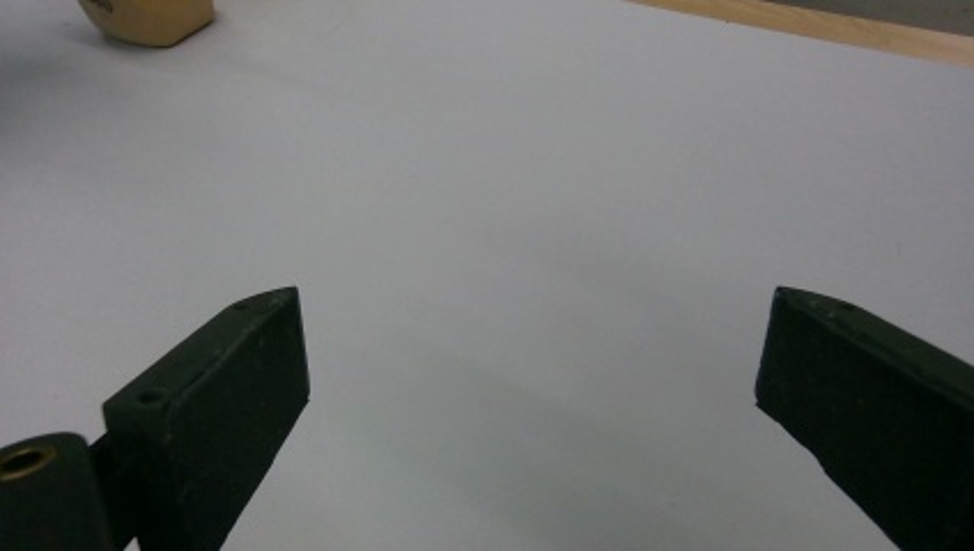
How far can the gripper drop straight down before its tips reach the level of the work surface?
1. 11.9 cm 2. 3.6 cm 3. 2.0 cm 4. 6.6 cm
4. 6.6 cm
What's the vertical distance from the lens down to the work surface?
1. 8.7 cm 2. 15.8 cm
2. 15.8 cm
